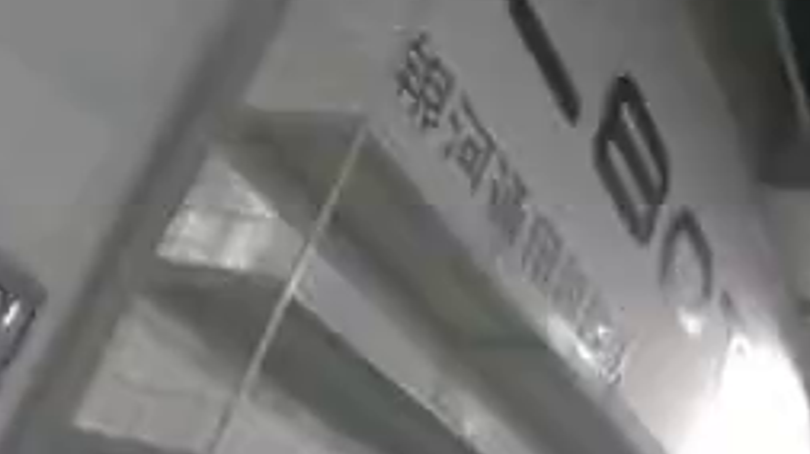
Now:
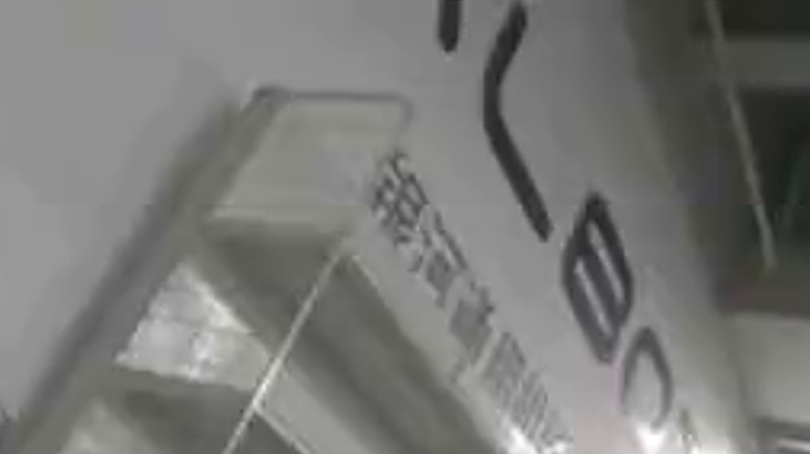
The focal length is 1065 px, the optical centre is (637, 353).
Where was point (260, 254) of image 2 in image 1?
[289, 143]
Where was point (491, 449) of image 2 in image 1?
[533, 334]
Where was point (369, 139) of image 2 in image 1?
[391, 22]
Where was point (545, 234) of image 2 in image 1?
[575, 116]
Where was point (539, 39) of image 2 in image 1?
out of view
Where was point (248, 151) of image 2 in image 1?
[269, 38]
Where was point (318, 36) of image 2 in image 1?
out of view
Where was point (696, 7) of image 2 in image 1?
out of view
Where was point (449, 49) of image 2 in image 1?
out of view
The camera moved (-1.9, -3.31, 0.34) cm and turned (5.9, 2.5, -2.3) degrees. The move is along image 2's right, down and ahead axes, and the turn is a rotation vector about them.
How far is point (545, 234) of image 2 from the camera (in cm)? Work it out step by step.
Same point in image 1: (575, 116)
Lens distortion: small
With the camera's turn undone = (575, 116) rotated by (-5.9, -2.5, 2.3) degrees = (537, 225)
Shift in y = 225 - 234 = -9 px, too small to triangulate
Depth ≈ 335.6 cm
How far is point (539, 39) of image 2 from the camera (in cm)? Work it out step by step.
Same point in image 1: out of view, so can't triangulate
Depth ≈ 311.1 cm
